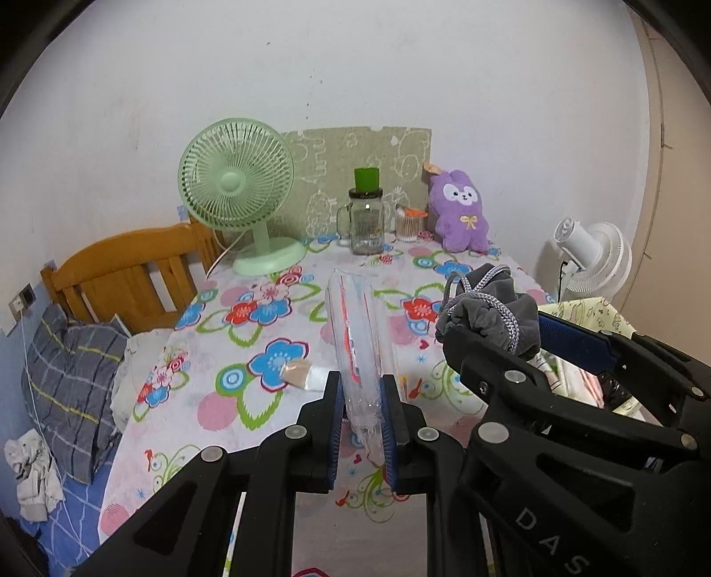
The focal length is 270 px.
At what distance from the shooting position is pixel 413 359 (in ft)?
1.128

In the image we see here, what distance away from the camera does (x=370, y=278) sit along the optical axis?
1.686ft

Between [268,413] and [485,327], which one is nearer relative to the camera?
[485,327]

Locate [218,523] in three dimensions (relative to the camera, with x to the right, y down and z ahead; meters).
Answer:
(-0.034, 0.052, 0.045)

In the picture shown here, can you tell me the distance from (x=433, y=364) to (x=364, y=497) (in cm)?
18.7

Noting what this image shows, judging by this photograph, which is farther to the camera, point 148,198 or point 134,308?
point 134,308

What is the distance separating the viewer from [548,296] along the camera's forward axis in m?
0.445

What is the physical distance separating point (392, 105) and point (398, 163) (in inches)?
6.06

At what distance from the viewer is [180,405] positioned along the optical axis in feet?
0.932

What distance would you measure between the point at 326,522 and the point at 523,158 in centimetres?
91.1

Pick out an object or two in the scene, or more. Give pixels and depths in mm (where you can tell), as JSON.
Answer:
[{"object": "clear plastic packet", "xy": [355, 337]}, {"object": "flowered tablecloth", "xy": [249, 355], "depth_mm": 360}, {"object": "pouch", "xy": [489, 311], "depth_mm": 114}]

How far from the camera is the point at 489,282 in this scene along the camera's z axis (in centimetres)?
13.3

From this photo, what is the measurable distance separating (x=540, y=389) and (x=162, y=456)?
353 millimetres

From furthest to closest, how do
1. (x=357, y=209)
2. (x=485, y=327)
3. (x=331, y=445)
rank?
(x=357, y=209) > (x=485, y=327) > (x=331, y=445)

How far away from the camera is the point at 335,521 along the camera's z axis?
18.7 cm

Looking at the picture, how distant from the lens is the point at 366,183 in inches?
20.28

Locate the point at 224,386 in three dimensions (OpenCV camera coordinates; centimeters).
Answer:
(-17.3, 9.9, 31.3)

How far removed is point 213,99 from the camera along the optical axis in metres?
0.445
